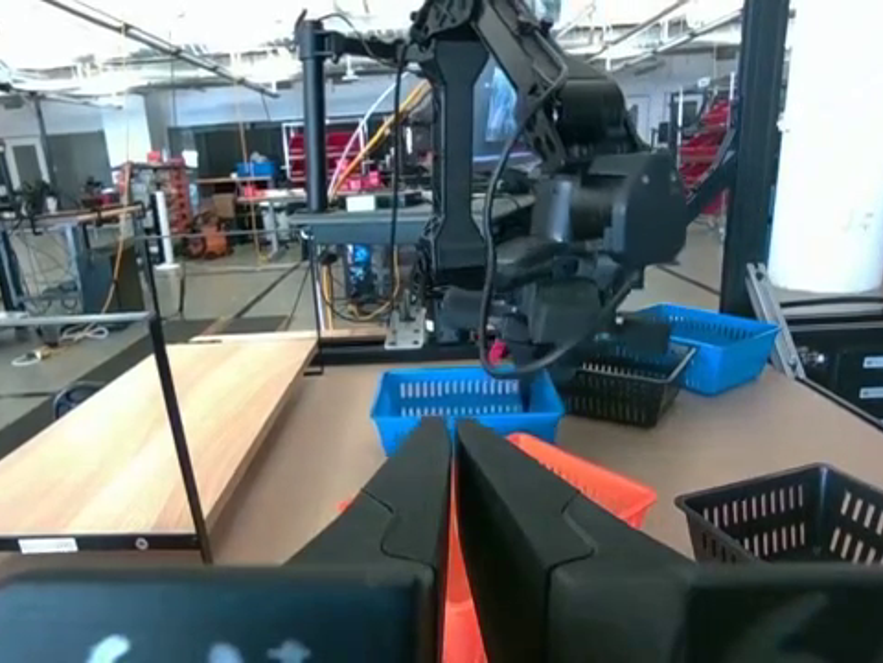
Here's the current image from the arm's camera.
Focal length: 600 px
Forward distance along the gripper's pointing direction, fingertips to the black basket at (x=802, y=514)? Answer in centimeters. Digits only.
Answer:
21.0
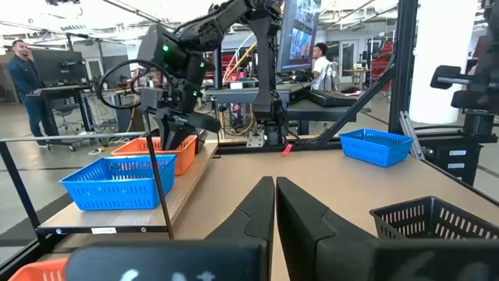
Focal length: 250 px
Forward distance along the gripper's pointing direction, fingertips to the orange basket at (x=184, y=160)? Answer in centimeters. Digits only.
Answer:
39.1
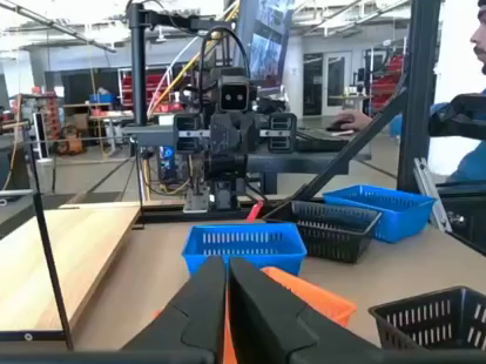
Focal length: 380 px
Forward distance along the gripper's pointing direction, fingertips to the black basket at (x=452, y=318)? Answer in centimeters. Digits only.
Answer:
21.1
